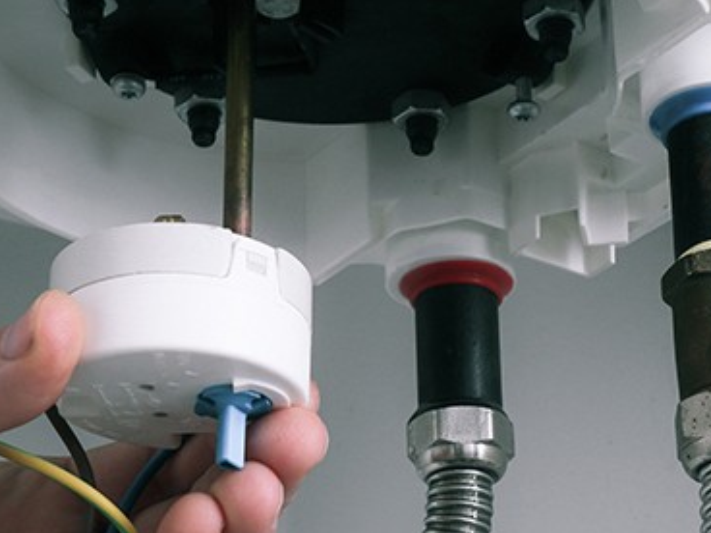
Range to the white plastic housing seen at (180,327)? Roughly 467 millimeters
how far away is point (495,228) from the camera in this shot Roughly 629 millimeters
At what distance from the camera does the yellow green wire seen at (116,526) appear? Roughly 511 millimeters
